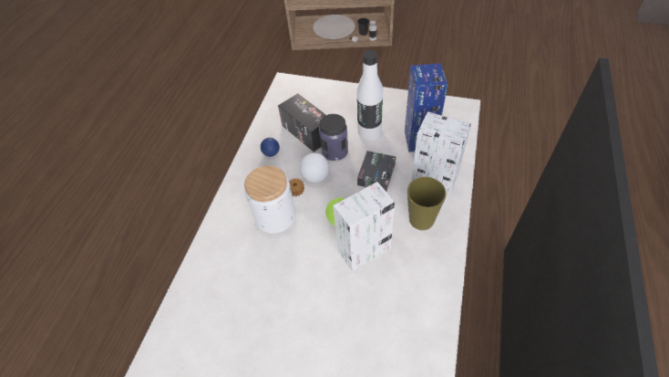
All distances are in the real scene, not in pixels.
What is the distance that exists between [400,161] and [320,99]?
29.7cm

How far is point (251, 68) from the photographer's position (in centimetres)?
249.4

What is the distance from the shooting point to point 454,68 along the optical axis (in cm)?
241.0

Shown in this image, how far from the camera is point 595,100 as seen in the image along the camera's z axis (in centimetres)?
100.0

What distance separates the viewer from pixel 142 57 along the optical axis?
259.8cm

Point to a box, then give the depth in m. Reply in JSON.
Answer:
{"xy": [302, 120], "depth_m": 1.081}

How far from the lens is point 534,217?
136.3cm

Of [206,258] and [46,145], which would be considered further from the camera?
[46,145]

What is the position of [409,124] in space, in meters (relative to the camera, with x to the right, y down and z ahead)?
(0.175, -0.148, 1.049)

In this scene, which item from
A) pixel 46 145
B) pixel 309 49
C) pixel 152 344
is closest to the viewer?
pixel 152 344

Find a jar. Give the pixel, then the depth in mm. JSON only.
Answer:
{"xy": [270, 199], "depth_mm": 886}

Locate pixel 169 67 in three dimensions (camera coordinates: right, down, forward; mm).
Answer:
(-891, -659, 2537)

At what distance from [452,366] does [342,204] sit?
13.67 inches

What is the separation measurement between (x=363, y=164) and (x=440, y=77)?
0.842ft

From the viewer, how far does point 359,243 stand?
2.770ft

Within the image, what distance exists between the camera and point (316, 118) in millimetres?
1083

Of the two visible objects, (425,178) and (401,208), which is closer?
(425,178)

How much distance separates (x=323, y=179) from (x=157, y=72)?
1.846m

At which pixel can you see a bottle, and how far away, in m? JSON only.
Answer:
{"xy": [369, 99], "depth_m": 1.021}

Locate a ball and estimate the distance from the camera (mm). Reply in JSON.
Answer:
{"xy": [270, 147], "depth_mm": 1078}

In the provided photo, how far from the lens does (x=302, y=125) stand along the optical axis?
3.524 feet
